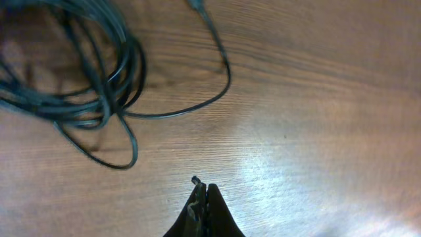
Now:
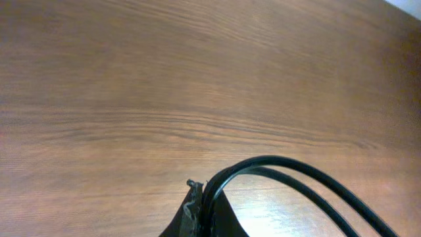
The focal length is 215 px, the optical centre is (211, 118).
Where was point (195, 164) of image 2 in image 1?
[228, 111]
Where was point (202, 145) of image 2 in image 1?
[240, 85]
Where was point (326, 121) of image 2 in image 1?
[394, 61]
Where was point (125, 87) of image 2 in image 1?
out of view
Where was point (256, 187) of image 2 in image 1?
[298, 142]
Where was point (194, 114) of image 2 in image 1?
[232, 38]
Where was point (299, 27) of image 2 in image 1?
out of view
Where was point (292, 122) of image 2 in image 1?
[355, 60]
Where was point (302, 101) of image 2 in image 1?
[374, 30]
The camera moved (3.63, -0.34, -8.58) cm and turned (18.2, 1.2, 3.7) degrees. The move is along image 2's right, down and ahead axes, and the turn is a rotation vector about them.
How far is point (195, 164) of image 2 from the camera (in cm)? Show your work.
Same point in image 1: (228, 111)
Lens distortion: small
Corrected for the turn = (228, 111) rotated by (-18.2, -1.2, -3.7) degrees = (226, 180)
Shift in x = 226 − 195 = 31 px
Pixels from centre = 226 − 211 = 15 px
Depth = (focal length × move right − pixels from centre × move ahead) / shift = (215 × 3.63 − 15 × (-8.58)) / 31 = (780.45 − (-128.7)) / 31 = 909.15 / 31 = 29.3 cm
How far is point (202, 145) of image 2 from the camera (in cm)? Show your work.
Same point in image 1: (240, 85)
Lens distortion: small
Corrected for the turn = (240, 85) rotated by (-18.2, -1.2, -3.7) degrees = (235, 152)
Shift in x = 235 − 202 = 33 px
Pixels from centre = 235 − 211 = 24 px
Depth = (focal length × move right − pixels from centre × move ahead) / shift = (215 × 3.63 − 24 × (-8.58)) / 33 = (780.45 − (-205.92)) / 33 = 986.37 / 33 = 29.9 cm
